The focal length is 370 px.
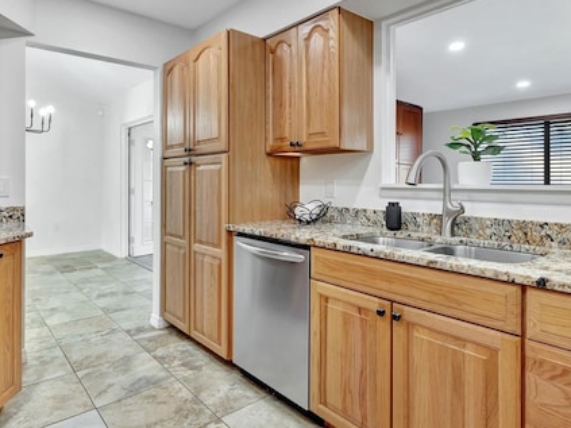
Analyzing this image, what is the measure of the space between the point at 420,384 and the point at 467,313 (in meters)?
0.35

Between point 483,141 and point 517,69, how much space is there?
97 cm

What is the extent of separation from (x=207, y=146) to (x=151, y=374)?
151 centimetres

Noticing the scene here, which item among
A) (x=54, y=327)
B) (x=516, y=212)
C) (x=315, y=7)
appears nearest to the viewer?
(x=516, y=212)

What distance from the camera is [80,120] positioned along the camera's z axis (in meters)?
5.83

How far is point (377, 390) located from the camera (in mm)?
1664

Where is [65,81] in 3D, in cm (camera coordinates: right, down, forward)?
(-339, -204, 534)

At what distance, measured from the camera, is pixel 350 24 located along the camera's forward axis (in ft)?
7.10

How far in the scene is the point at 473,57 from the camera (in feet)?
9.25

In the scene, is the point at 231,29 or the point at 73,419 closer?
the point at 73,419

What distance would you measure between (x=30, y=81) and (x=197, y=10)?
3.97m

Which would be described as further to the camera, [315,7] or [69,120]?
[69,120]

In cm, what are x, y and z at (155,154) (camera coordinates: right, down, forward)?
(-110, -51, 306)

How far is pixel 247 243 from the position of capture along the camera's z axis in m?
2.25

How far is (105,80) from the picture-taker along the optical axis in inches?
196

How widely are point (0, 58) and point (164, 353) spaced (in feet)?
7.49

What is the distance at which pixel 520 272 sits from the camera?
1.25 metres

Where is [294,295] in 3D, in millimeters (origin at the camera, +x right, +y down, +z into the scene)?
(41, 417, 2013)

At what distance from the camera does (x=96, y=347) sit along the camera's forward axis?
8.92ft

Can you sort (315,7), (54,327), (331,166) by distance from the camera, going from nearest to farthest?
(315,7)
(331,166)
(54,327)

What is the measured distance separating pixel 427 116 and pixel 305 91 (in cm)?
131

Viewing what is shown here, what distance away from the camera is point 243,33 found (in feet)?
7.91
